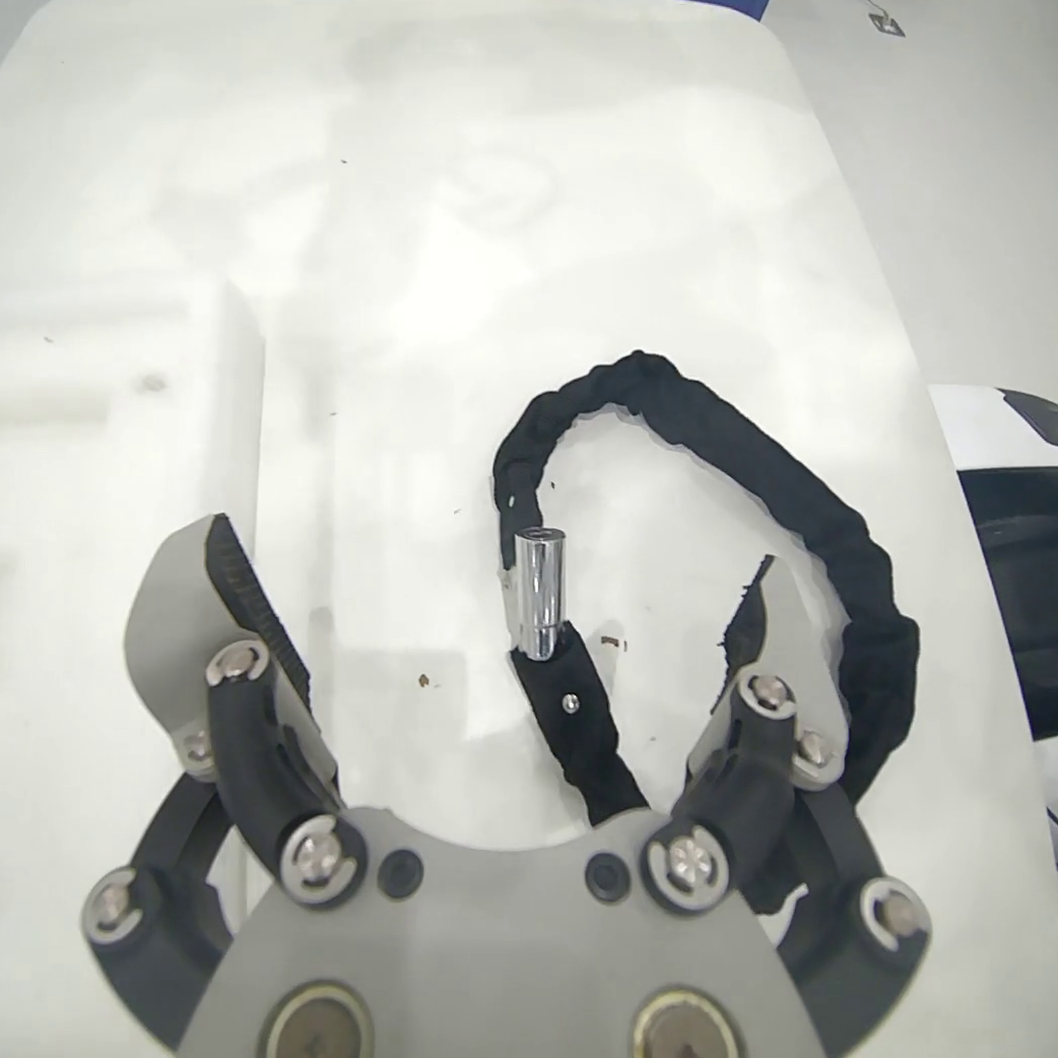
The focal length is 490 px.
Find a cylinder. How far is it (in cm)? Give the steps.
Pixel: (537, 571)
Endpoints: (515, 594), (563, 594)
Size in pixels = 563 − 515 = 48 px
Physical size ≈ 1.8 cm
Distance from the camera = focal length × physical size / size in pixels = 490 × 1.8 / 48 = 18.4 cm
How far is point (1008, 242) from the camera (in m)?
1.33
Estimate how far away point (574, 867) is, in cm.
6.0
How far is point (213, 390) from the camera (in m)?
0.20
